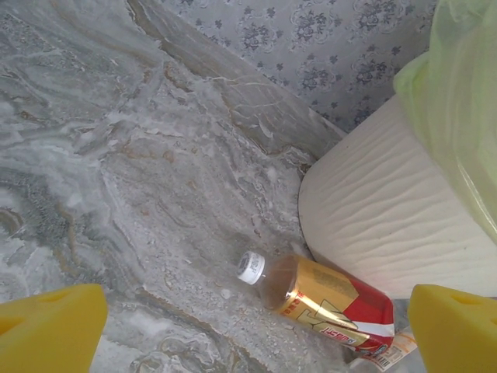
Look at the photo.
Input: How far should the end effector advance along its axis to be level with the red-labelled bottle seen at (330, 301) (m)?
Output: 0.16 m in the pointing direction.
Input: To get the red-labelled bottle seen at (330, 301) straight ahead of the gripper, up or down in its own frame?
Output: The gripper should go down.
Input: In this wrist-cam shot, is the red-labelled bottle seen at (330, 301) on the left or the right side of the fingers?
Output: Hmm, right.
